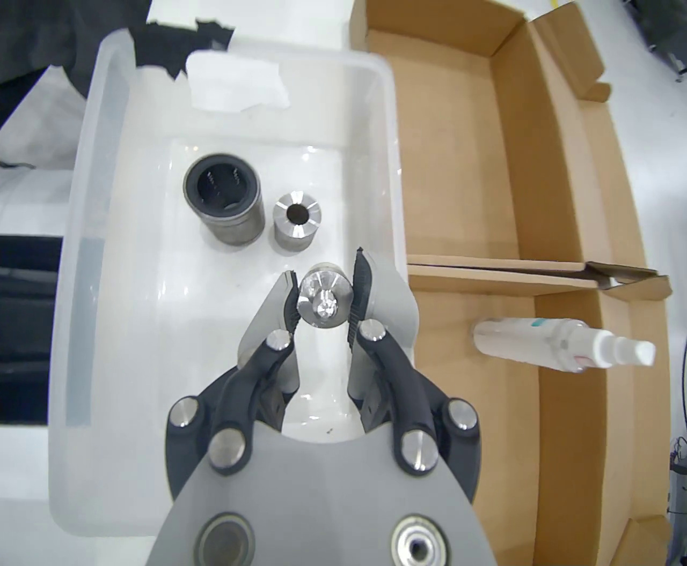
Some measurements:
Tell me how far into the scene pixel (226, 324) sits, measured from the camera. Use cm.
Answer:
23.1 centimeters
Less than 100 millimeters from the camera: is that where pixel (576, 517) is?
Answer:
no
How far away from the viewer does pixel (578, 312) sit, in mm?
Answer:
250 millimeters
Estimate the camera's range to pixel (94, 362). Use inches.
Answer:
6.0 inches
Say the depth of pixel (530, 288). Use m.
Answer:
0.247 meters
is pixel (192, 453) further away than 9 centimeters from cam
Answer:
no
